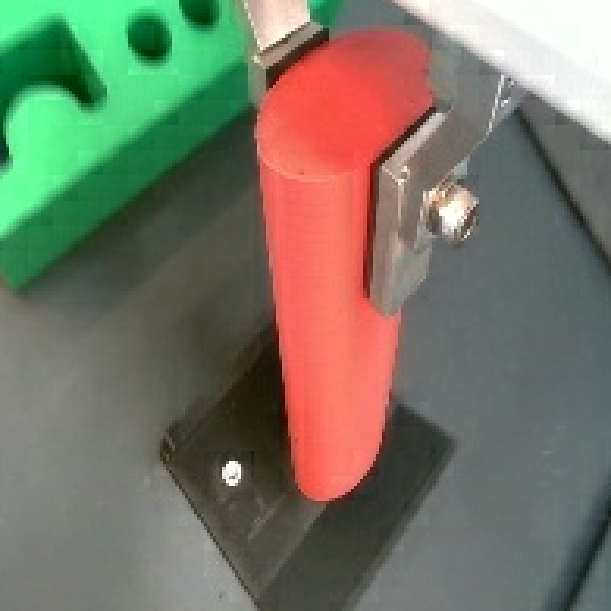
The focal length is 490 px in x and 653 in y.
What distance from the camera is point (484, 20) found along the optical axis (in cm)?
7.0

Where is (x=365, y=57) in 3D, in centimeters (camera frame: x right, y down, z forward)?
(1.6, -5.1, 13.5)

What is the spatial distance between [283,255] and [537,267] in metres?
0.292

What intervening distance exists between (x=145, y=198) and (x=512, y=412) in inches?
10.16

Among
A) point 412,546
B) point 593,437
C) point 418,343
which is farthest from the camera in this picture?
point 593,437

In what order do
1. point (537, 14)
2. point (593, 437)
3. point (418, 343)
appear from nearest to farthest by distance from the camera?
point (537, 14) < point (418, 343) < point (593, 437)

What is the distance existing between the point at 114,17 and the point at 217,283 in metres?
0.114

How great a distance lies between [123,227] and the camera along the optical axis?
27.5 centimetres

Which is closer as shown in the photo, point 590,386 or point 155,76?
point 155,76

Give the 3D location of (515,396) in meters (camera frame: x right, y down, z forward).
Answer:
(0.146, 0.047, 0.333)

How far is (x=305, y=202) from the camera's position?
11.9 cm

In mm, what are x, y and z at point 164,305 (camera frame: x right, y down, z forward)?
(-78, 0, 273)

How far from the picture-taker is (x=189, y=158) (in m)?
0.296

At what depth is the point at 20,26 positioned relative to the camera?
0.230 m

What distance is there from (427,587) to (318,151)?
237 mm

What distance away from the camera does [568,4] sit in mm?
64

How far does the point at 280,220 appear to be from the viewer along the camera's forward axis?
12.7cm

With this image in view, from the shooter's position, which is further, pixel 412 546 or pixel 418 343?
pixel 418 343

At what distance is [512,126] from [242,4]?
0.316m

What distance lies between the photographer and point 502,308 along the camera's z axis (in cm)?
34.5

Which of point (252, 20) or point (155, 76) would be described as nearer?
point (252, 20)

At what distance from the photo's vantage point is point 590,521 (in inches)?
13.01

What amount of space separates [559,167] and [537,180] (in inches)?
0.74
